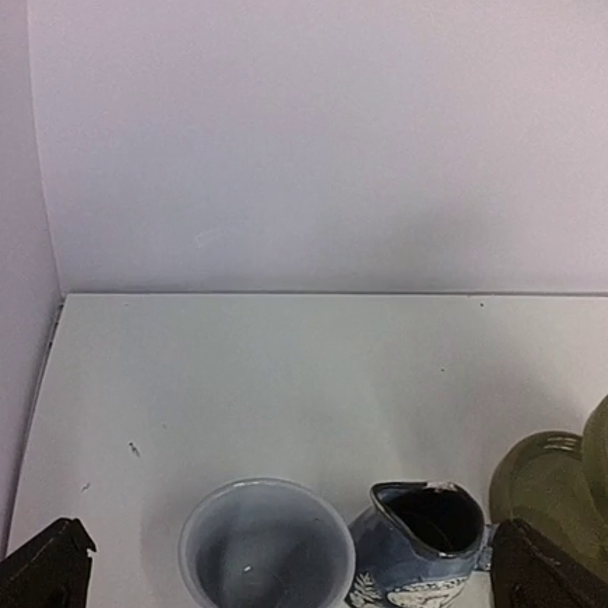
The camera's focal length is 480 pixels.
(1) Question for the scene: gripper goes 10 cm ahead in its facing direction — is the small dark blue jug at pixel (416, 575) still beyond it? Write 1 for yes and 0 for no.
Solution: 0
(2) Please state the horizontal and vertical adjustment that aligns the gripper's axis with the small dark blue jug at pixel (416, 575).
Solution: The alignment correction needed for the small dark blue jug at pixel (416, 575) in the gripper's frame is 7.0 cm right and 15.0 cm down.
